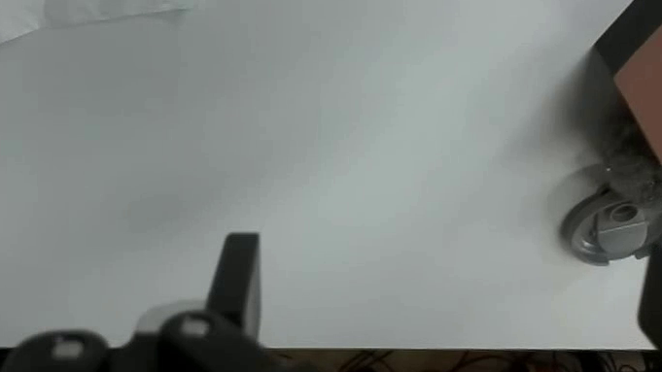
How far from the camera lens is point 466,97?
1.660 feet

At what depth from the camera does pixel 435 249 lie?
0.62 meters

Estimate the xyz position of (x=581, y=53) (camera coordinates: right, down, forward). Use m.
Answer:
(0.170, -0.090, 0.487)

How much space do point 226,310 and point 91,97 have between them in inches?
15.86

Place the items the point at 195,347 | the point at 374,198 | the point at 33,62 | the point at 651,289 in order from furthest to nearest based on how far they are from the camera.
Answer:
the point at 374,198 > the point at 33,62 > the point at 651,289 > the point at 195,347

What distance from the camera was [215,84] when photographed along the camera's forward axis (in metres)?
0.49

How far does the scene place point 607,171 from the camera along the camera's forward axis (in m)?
0.51

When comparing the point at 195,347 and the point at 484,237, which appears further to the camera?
the point at 484,237

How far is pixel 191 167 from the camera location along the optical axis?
54.0cm

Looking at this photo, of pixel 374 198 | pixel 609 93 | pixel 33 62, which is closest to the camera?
pixel 33 62

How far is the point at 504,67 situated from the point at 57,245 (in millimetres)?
385

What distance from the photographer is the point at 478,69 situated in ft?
1.61

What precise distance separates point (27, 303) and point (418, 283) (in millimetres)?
355

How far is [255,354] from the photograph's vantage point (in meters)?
0.11

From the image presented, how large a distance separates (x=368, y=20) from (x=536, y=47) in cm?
11.6

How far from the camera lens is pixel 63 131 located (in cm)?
51.1

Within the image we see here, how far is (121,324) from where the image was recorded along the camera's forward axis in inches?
26.41

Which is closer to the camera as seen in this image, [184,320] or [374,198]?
[184,320]

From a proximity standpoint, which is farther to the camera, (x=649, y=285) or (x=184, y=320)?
(x=649, y=285)

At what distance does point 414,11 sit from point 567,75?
0.12 m

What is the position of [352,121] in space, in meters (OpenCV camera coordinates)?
(0.015, -0.047, 0.516)

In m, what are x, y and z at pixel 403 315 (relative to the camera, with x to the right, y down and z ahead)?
(0.069, 0.123, 0.680)

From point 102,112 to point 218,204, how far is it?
11.8 centimetres
